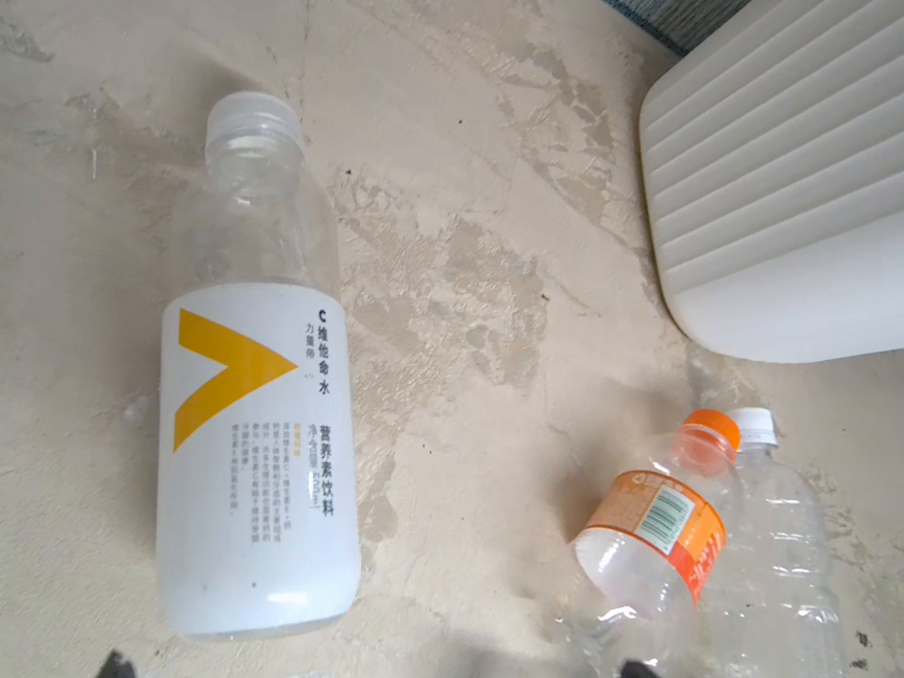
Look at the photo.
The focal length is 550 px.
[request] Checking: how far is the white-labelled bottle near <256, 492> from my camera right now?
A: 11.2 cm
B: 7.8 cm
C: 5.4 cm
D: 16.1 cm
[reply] D
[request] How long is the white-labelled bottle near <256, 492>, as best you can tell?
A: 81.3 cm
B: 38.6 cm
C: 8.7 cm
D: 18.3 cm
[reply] D
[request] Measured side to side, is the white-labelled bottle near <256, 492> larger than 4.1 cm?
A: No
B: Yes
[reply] B
